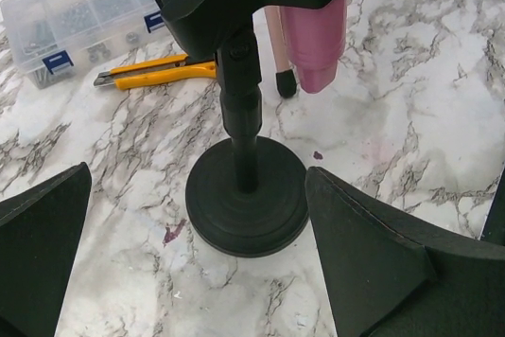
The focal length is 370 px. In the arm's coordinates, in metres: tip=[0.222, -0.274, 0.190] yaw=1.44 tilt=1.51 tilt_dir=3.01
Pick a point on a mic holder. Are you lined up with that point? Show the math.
Mic holder: at (245, 187)
Going straight down, the gripper lands at: (231, 284)
Offset right in the image ≈ 0.015 m
Offset up in the image ≈ 0.068 m
Image right, in the arm's axes = (cos(yaw), sin(yaw)) = (cos(1.44), sin(1.44)) = (0.130, 0.991)
Image up, in the arm's axes = (-sin(yaw), cos(yaw)) = (-0.991, 0.130)
Move = offset right × image right + offset up × image up = 0.015 × (0.130, 0.991) + 0.068 × (-0.991, 0.130) = (-0.065, 0.024) m
New position = tip + move = (0.222, -0.274) + (-0.065, 0.024) = (0.157, -0.250) m
Distance to move = √((-0.065)² + 0.024²) = 0.069 m
Lined up (within 0.02 m)? 0.069 ≥ 0.02, so no
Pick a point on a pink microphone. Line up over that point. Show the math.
Pink microphone: at (315, 33)
Going straight down, the gripper lands at: (231, 284)
Offset right in the image ≈ 0.057 m
Offset up in the image ≈ 0.070 m
Image right, in the arm's axes = (cos(yaw), sin(yaw)) = (cos(1.44), sin(1.44)) = (0.130, 0.991)
Image up, in the arm's axes = (-sin(yaw), cos(yaw)) = (-0.991, 0.130)
Move = offset right × image right + offset up × image up = 0.057 × (0.130, 0.991) + 0.070 × (-0.991, 0.130) = (-0.062, 0.066) m
New position = tip + move = (0.222, -0.274) + (-0.062, 0.066) = (0.160, -0.208) m
Distance to move = √((-0.062)² + 0.066²) = 0.091 m
Lined up to begin with (within 0.02 m)? 0.091 ≥ 0.02, so no
